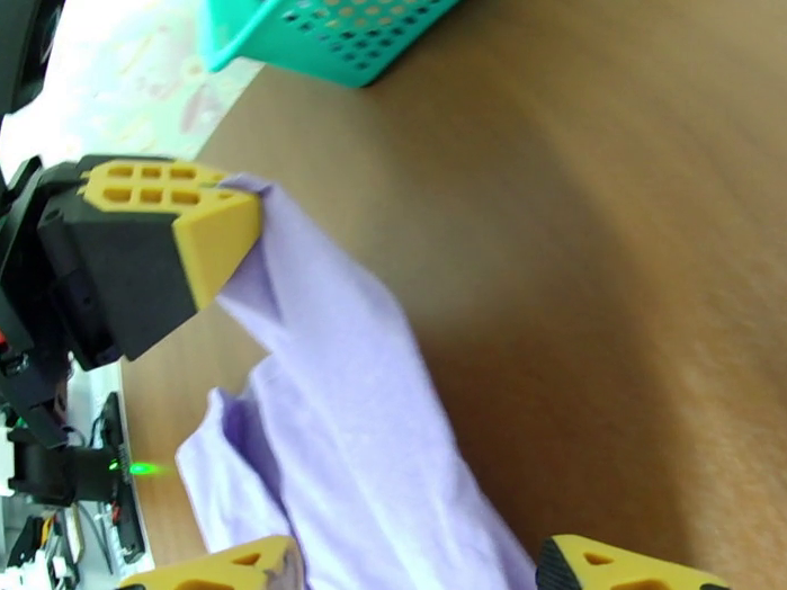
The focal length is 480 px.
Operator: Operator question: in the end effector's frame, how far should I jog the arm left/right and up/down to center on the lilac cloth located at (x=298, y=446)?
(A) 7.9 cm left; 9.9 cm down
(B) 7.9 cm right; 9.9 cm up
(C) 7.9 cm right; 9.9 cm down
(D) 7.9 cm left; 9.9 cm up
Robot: A
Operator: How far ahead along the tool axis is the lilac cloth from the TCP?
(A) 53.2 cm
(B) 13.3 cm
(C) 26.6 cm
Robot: B
